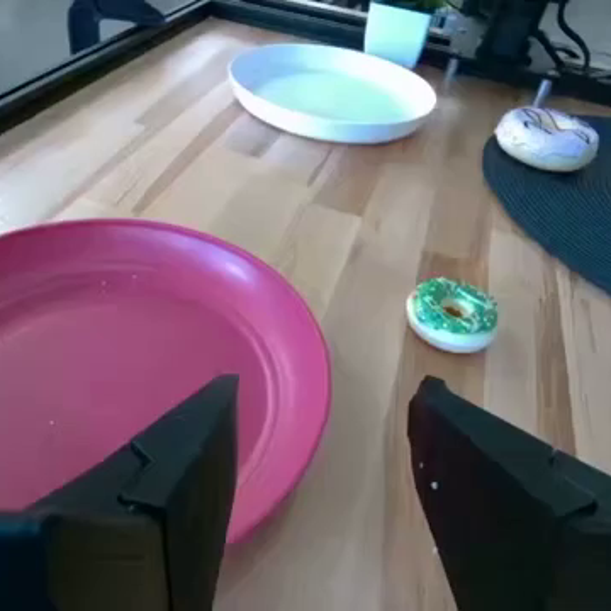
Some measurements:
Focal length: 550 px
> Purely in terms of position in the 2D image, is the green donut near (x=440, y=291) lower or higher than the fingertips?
Higher
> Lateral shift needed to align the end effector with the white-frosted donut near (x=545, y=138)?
204 millimeters right
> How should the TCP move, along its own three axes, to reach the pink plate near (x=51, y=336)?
122 millimeters left, 46 millimeters down, 146 millimeters forward
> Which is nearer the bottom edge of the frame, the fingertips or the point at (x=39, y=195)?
The fingertips
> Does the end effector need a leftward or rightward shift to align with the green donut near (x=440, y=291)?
Right
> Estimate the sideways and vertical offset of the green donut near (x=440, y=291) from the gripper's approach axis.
76 millimeters right, 39 millimeters down
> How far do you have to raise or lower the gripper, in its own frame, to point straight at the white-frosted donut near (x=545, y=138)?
35 millimeters up
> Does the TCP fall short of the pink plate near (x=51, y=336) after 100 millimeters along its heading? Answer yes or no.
Yes
